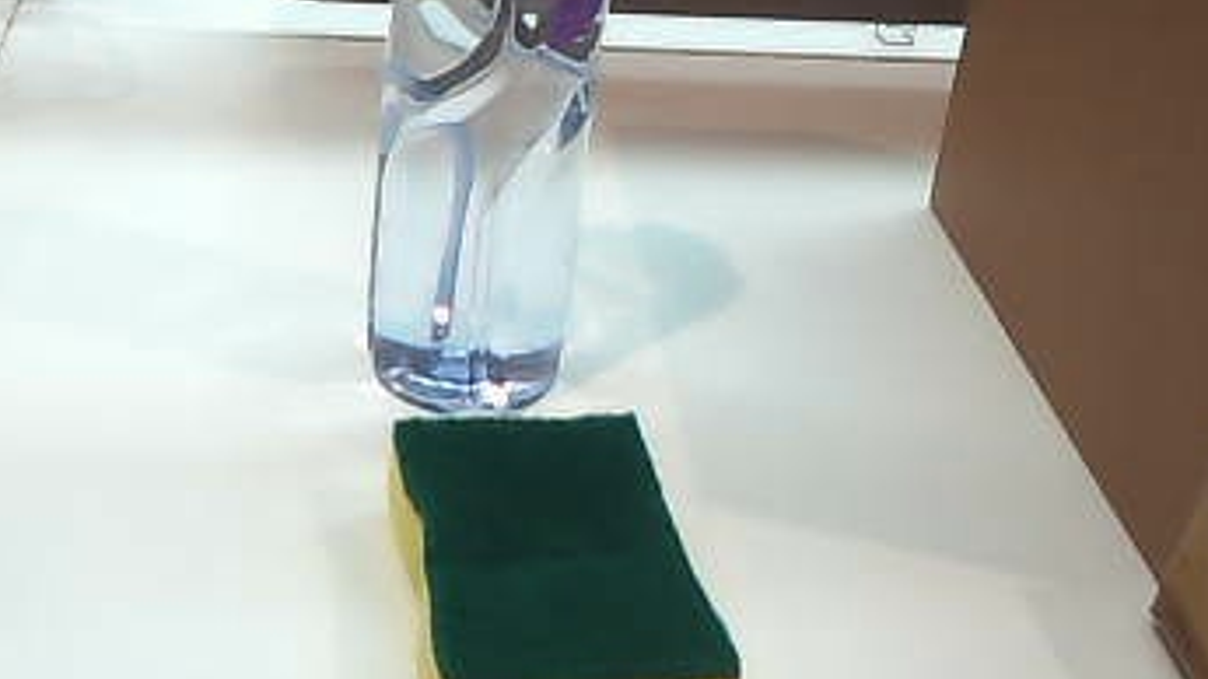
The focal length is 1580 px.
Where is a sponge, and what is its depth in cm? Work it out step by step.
Position in the image: (579, 659)
Opposite edges: (425, 606), (697, 584)
Size in pixels = sqrt((697 - 425)**2 + (606 - 584)**2) = 273 px
Actual size ~ 6.6 cm
Distance = focal length * actual size / size in pixels = 1580 * 6.6 / 273 = 38.2 cm
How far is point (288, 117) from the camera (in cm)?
66.0
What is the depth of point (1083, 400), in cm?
49.1
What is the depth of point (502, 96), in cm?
43.6
